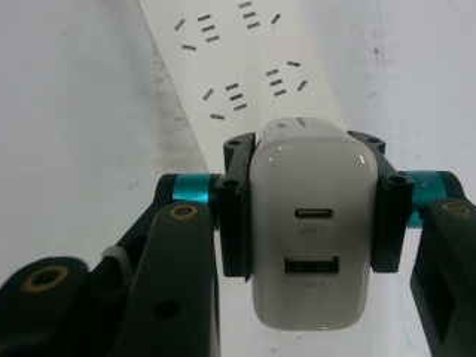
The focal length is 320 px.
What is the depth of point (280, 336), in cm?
21.9
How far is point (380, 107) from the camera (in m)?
0.233
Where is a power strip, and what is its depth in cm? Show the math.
Position in the image: (237, 48)
Opposite edges: (175, 90), (310, 38)
Size in the image = sqrt((310 - 175)^2 + (90 - 38)^2) = 145 px
Actual size ≈ 8.5 cm
Distance from the camera = focal length * actual size / size in the image = 320 * 8.5 / 145 = 18.8 cm
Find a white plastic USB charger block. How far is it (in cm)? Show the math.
Position in the image: (313, 177)
Opposite edges: (252, 223), (372, 223)
Size in the image = 372 - 252 = 120 px
Actual size ≈ 3.2 cm
Distance from the camera = focal length * actual size / size in the image = 320 * 3.2 / 120 = 8.5 cm
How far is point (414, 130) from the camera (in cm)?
23.7
